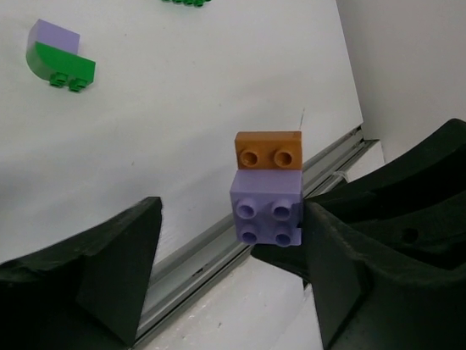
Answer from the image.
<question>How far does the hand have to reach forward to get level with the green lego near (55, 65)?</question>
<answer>15 cm</answer>
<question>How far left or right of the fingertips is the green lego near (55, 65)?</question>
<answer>15 cm left</answer>
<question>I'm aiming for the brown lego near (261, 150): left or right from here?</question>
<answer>right</answer>
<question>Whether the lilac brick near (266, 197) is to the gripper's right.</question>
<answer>yes</answer>
